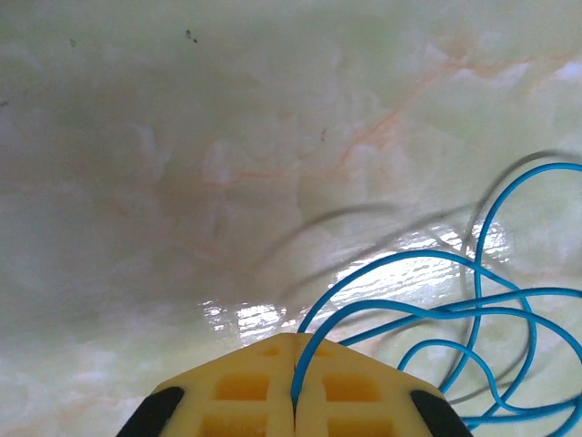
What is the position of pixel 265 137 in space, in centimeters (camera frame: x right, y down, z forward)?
(-0.7, -2.2, 9.8)

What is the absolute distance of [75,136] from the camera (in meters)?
0.094

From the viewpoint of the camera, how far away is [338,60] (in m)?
0.095

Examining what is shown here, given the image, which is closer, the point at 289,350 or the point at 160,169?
the point at 289,350

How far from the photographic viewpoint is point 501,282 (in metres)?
0.117

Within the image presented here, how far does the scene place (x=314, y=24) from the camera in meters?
0.092

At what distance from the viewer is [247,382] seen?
0.067 metres

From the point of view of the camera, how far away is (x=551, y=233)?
11.4 centimetres

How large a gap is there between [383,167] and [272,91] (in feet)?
0.125

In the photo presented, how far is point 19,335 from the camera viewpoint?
0.107m

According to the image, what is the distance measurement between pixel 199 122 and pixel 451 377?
118 mm

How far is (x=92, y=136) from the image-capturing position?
94 millimetres

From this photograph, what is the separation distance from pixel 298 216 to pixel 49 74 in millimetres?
74

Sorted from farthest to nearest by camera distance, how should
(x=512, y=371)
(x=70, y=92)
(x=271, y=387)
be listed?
1. (x=512, y=371)
2. (x=70, y=92)
3. (x=271, y=387)

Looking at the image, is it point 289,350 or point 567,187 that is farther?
point 567,187

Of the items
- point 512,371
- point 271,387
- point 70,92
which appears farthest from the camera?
point 512,371

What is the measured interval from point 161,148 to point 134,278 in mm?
39

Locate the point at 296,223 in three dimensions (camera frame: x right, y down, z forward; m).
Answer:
(0.002, 0.002, 0.105)

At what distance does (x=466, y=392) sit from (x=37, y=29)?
0.561 feet

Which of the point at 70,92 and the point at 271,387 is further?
the point at 70,92

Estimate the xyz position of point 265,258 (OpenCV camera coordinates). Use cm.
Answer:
(-0.8, 1.2, 10.7)

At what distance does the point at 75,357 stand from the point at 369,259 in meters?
0.096

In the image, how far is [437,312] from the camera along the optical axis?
0.381 ft
